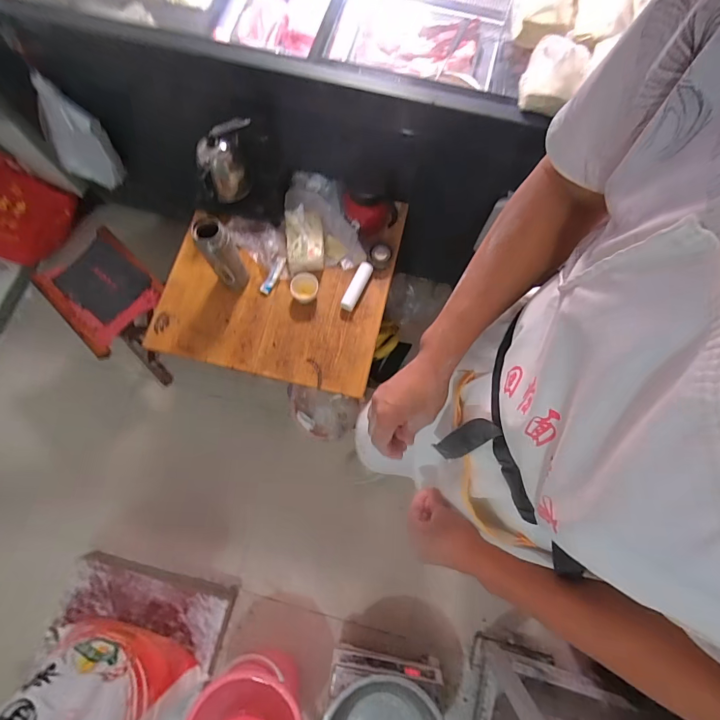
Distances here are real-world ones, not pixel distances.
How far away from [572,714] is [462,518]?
53.43 inches

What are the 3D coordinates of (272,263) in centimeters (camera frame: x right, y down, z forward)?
(-24.2, -26.7, 106.3)

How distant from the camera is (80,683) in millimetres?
889

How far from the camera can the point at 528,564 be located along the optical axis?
450 millimetres

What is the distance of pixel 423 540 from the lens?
0.517 m

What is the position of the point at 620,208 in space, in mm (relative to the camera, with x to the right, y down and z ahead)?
(155, -90, 227)

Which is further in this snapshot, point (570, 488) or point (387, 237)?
point (387, 237)

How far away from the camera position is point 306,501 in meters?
1.415

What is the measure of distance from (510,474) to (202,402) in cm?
132.1

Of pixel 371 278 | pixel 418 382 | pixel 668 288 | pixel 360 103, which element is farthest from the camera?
pixel 371 278

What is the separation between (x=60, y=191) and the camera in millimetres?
1543

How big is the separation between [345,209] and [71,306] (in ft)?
2.810

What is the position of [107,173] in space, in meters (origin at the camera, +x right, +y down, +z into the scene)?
(-0.819, -0.605, 1.241)

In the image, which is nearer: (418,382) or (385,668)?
(418,382)

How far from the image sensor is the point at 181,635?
47.43 inches

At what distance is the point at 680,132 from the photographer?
0.627ft

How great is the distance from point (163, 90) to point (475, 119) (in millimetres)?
783

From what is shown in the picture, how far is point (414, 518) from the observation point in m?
0.569

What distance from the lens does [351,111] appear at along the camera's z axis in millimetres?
918

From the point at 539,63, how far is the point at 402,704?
5.274 feet

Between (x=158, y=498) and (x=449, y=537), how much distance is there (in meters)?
1.286

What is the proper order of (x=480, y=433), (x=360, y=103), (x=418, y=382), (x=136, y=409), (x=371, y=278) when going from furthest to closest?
(x=136, y=409) → (x=371, y=278) → (x=360, y=103) → (x=418, y=382) → (x=480, y=433)

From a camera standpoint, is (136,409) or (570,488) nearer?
(570,488)
